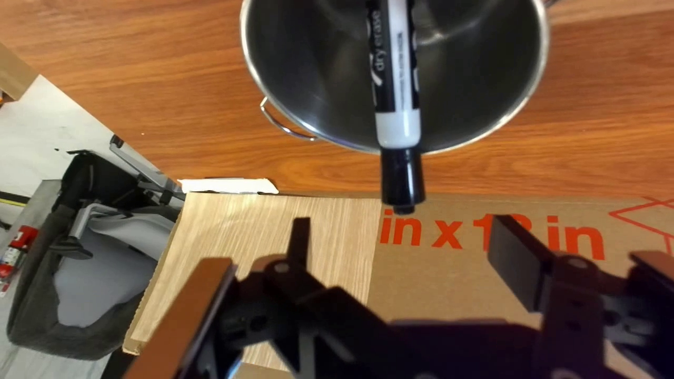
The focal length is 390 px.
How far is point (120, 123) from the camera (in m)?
0.330
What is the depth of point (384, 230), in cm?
32.6
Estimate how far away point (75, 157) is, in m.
2.163
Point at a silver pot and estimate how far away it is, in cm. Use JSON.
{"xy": [321, 92], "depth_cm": 17.1}
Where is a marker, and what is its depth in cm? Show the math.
Pixel: (398, 68)
Endpoints: (375, 108), (418, 104)
Size in pixels = sqrt((418 - 375)^2 + (108 - 104)^2) = 43 px
Actual size ≈ 1.6 cm
Distance from the camera = focal length * actual size / size in pixels = 390 * 1.6 / 43 = 14.5 cm
